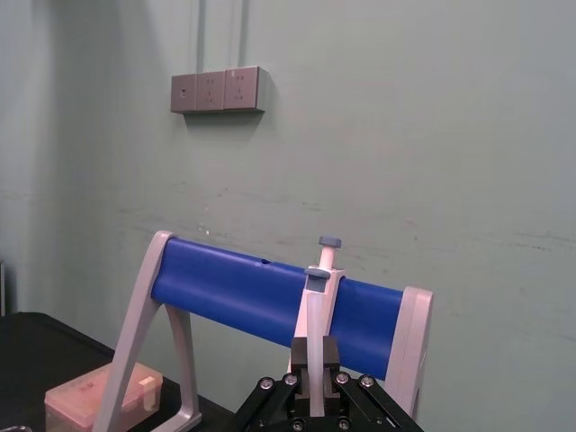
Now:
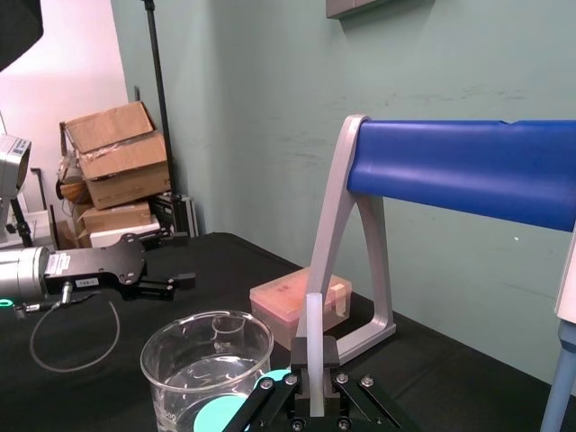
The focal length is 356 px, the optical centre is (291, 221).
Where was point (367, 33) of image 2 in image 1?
[206, 132]
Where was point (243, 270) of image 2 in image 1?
[48, 361]
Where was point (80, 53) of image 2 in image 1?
out of view
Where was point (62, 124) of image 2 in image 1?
out of view
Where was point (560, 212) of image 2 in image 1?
[292, 335]
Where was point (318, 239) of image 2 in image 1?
[119, 343]
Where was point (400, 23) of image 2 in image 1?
[233, 132]
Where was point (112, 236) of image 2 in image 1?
out of view
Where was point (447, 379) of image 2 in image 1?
out of view
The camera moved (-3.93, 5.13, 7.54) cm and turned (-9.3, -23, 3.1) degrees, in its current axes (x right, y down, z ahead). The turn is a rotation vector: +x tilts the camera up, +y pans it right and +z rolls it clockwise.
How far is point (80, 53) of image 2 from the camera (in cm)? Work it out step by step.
Match in image 1: out of view, so can't triangulate
Estimated depth ≈ 214.6 cm
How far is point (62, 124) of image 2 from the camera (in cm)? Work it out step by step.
Match in image 1: out of view, so can't triangulate
Estimated depth ≈ 158.4 cm
